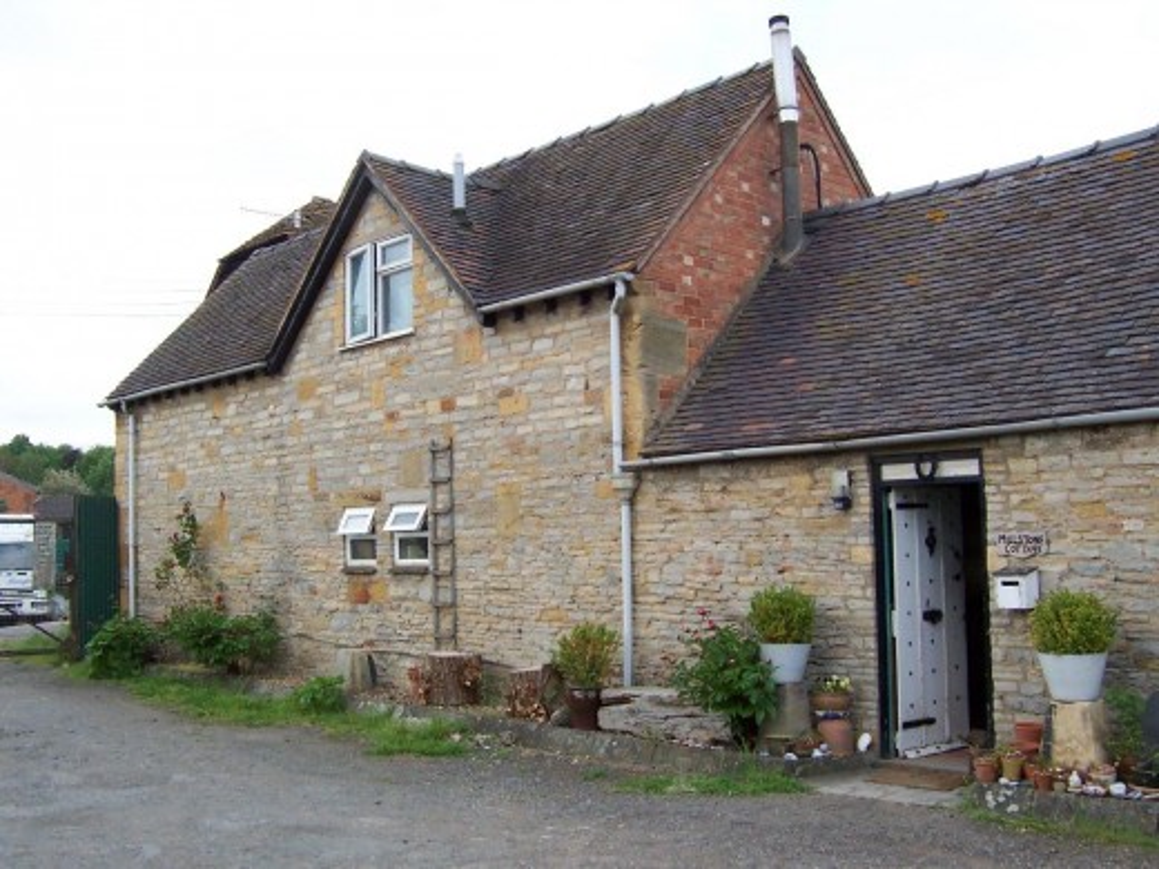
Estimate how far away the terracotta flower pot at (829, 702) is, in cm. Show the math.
Opposite edges: (811, 701), (852, 701)
Physical span ≈ 36.4 cm
Span in the image = 852 - 811 = 41 px
Focal length ≈ 1280 px
Depth = focal length × physical span / span in the image = 1280 × 36.4 / 41 = 1136.4 cm
